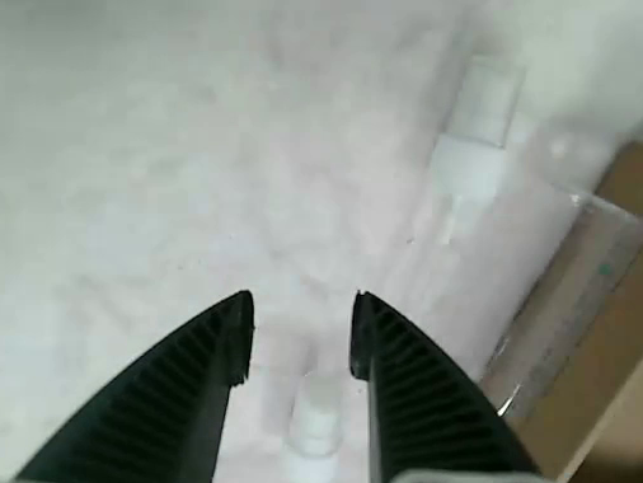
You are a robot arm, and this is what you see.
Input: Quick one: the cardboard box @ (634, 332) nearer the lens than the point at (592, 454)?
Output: Yes
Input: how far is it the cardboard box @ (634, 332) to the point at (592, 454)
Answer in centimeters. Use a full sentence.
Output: The real-world distance between the cardboard box @ (634, 332) and the point at (592, 454) is approximately 13.2 centimeters.
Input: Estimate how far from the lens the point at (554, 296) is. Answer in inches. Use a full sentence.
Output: The distance between the lens and the point at (554, 296) is 9.8 inches.
